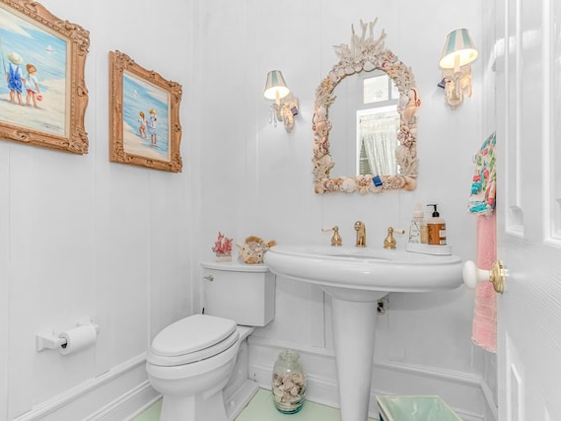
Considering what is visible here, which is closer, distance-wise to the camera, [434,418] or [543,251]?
[543,251]

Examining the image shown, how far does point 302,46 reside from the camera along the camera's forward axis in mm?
1858

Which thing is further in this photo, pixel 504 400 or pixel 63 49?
pixel 63 49

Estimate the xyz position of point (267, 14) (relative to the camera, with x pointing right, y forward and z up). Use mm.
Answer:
(-80, 1939, 1201)

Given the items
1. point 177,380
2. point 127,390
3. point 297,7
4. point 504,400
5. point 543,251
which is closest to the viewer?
point 543,251

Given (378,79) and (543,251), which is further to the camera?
(378,79)

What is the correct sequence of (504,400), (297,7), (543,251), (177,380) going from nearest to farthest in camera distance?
(543,251) → (504,400) → (177,380) → (297,7)

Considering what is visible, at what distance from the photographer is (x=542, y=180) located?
374mm

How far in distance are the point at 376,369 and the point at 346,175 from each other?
3.42ft

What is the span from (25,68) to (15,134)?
262 millimetres

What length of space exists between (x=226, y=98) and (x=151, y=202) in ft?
2.72

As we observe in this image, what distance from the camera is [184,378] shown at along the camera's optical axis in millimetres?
1272

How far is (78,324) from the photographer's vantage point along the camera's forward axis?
135 cm

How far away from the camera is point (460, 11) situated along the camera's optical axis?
1534 mm

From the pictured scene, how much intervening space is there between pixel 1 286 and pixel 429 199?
1.83 metres

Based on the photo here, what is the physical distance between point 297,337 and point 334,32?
5.77 feet

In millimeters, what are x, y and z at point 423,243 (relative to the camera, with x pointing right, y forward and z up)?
(650, 1465, -148)

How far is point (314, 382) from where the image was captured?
1803mm

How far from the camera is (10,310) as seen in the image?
1.13m

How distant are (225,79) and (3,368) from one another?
181 centimetres

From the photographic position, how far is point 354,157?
5.68 ft

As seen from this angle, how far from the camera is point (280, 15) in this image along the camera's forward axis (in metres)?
1.91

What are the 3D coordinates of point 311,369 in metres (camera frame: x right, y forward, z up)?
(0.17, 1.83, -0.91)
